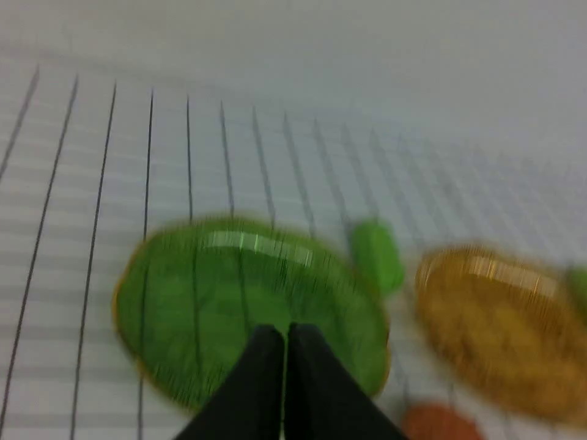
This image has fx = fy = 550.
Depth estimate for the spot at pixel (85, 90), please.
around 679 millimetres

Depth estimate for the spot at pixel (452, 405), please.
around 522 millimetres

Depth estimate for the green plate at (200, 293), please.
around 513 millimetres

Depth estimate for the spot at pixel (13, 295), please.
around 452 millimetres

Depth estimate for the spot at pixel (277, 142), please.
around 746 millimetres

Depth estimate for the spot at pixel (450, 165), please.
around 853 millimetres

